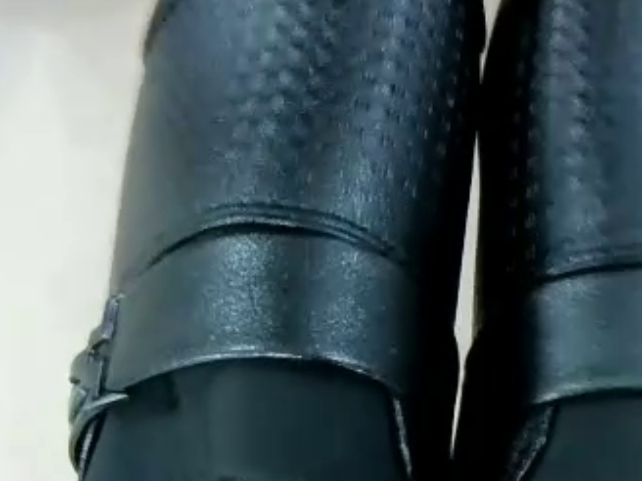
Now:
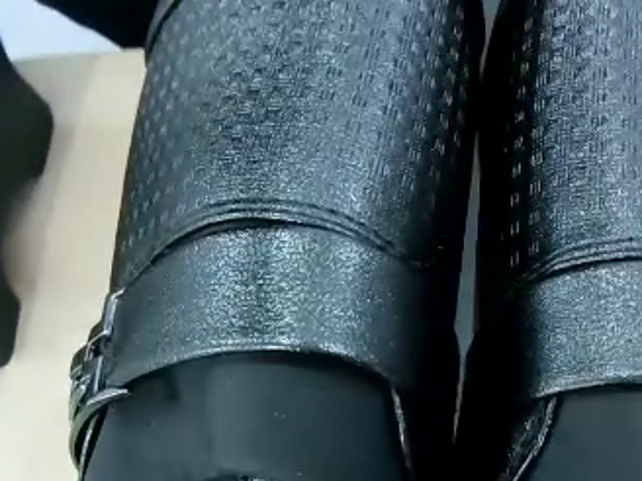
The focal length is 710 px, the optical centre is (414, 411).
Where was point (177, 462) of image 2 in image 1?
moved
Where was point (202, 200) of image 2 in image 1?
moved
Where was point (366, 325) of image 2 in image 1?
moved
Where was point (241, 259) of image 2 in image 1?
moved
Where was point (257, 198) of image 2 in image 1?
moved
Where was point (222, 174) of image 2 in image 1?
moved
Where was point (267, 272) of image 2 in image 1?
moved
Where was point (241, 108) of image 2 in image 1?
moved
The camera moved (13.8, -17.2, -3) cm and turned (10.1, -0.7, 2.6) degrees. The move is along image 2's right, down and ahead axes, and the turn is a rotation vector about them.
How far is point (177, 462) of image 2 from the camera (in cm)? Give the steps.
In image 1: it moved, so can't triangulate
Depth by eye ≈ 10.0 cm
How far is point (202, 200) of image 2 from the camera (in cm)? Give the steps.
In image 1: it moved, so can't triangulate
Depth by eye ≈ 11.7 cm
